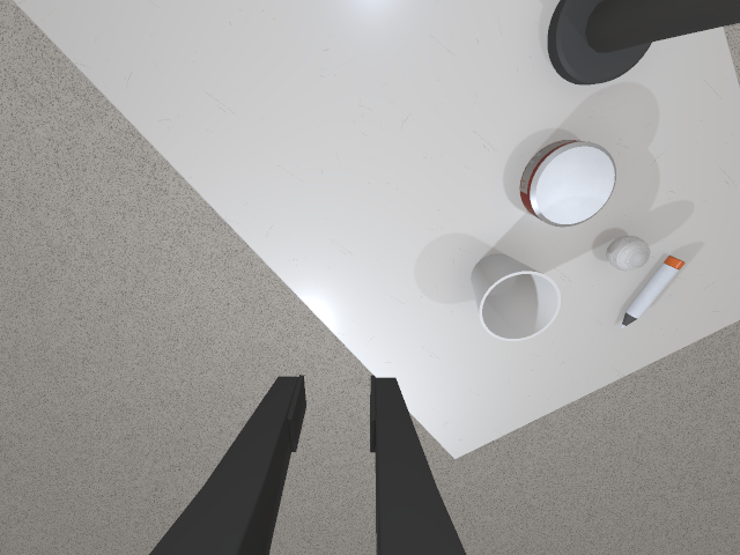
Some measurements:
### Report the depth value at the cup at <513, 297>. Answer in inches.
16.5

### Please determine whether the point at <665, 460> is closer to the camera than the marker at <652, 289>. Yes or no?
no

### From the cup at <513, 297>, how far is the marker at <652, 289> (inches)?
6.6

